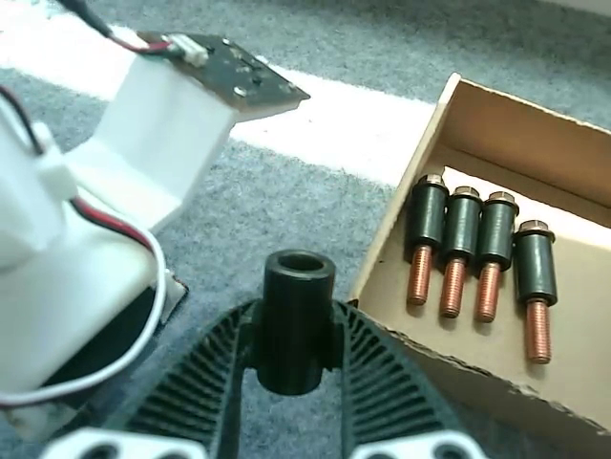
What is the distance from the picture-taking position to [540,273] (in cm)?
21.5

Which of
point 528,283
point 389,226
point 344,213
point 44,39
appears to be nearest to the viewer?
point 389,226

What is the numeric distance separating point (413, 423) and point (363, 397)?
12 mm

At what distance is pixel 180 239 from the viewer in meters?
0.23

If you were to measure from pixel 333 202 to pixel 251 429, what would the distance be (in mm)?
126

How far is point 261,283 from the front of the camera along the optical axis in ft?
0.72

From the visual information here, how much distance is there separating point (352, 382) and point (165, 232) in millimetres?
166

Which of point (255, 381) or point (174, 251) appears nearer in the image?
point (255, 381)

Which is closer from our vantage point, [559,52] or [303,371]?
[303,371]

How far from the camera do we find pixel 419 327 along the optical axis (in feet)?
0.70

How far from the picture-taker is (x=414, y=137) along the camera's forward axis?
28.4 centimetres

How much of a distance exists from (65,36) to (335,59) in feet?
0.64

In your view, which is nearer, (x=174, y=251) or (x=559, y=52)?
(x=174, y=251)

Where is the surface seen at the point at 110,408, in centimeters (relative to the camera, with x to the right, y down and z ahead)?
(-8.7, 7.5, 18.2)

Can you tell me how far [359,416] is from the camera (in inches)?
3.34

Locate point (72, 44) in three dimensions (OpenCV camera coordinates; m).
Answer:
(-0.172, -0.131, 0.304)

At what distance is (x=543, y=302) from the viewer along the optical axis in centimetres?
21.2

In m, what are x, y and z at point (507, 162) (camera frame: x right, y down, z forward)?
(0.119, -0.042, 0.268)

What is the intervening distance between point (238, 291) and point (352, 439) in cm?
14.4

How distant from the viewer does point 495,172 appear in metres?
0.27

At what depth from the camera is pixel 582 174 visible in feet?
0.83

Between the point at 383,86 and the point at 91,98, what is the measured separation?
196mm

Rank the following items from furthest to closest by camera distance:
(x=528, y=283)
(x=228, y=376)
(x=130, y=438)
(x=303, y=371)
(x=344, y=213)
(x=344, y=213) > (x=528, y=283) > (x=303, y=371) > (x=228, y=376) > (x=130, y=438)
